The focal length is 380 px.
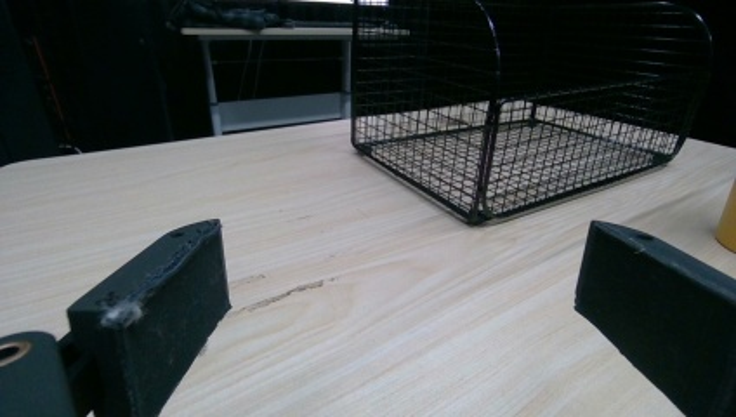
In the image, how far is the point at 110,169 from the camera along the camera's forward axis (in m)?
0.376

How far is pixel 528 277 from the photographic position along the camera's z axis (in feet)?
0.795

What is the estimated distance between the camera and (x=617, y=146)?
0.483 meters

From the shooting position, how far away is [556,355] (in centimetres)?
18.6

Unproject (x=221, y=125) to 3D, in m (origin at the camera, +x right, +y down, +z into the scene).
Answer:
(-0.657, -0.371, 1.682)

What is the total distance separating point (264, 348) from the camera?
0.611 ft

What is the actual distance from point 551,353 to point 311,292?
132 millimetres

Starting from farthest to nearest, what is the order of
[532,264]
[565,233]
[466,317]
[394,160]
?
[394,160] → [565,233] → [532,264] → [466,317]

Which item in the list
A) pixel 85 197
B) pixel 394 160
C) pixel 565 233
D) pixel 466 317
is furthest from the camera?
pixel 394 160

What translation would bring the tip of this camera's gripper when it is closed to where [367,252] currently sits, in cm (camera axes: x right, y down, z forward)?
(-1.0, 2.3, 14.8)

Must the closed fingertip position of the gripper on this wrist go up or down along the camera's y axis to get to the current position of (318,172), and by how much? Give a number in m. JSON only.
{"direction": "up", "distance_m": 0.044}

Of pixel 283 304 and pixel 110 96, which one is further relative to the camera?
pixel 110 96

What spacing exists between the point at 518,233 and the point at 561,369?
0.422 feet

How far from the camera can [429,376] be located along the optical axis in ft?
0.569

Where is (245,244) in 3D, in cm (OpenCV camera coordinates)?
(-8.7, 2.5, 26.8)

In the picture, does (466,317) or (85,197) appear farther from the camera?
(85,197)

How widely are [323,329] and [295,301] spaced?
0.028m

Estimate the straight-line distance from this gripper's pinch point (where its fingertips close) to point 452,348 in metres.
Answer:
0.103

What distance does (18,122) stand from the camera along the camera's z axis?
3.456 feet

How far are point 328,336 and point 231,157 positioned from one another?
0.288 metres

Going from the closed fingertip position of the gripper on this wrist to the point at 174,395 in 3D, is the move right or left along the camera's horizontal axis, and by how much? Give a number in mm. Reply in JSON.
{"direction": "left", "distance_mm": 93}

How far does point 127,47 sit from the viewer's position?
1.529 metres

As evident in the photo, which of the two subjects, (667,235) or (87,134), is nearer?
(667,235)

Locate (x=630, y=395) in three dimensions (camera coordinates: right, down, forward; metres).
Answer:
(0.117, 0.083, 0.166)

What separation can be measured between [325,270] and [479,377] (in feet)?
0.370

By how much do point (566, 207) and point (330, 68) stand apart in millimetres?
1908

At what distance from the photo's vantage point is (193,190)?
1.123ft
